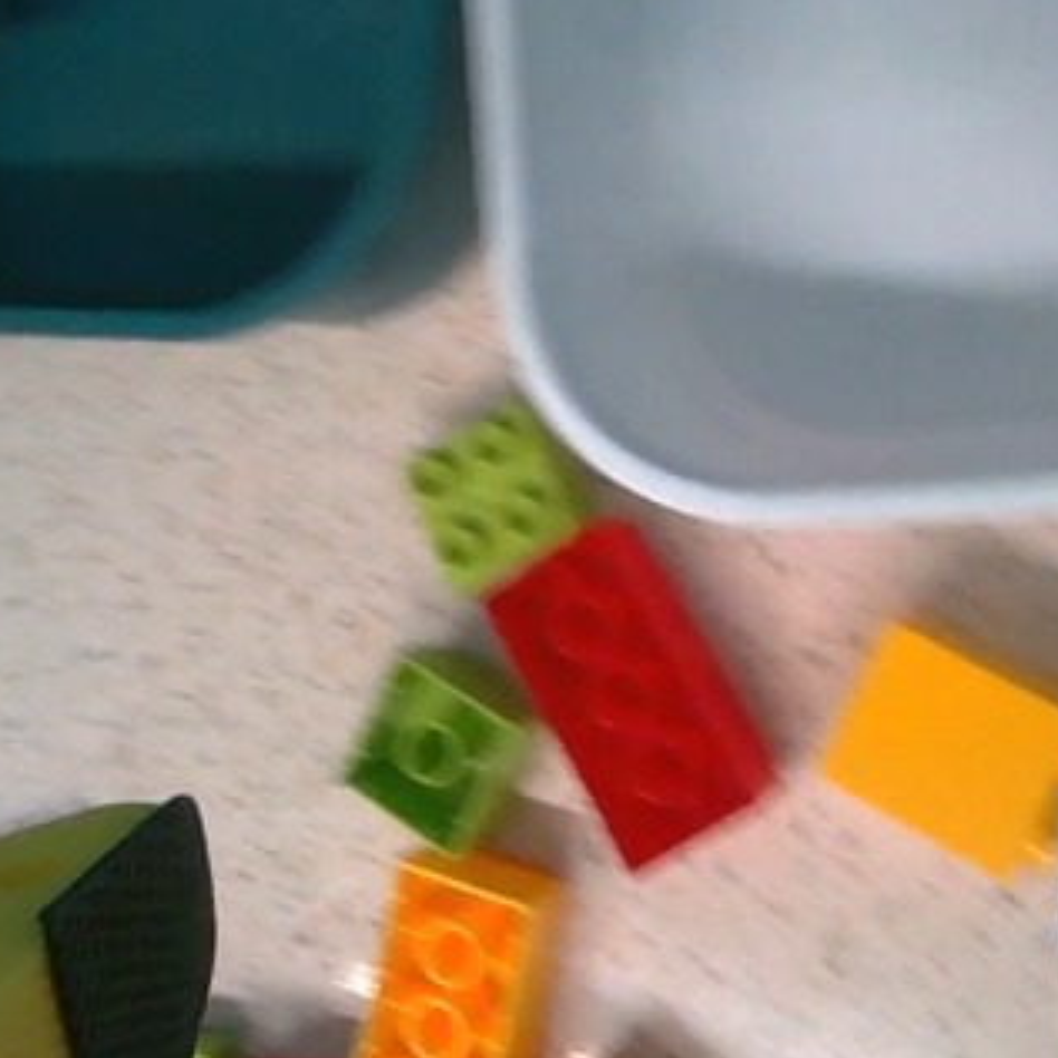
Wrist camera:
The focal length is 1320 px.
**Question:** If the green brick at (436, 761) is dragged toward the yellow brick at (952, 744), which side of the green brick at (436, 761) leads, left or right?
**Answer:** Right

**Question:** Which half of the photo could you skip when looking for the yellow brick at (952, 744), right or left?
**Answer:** Left

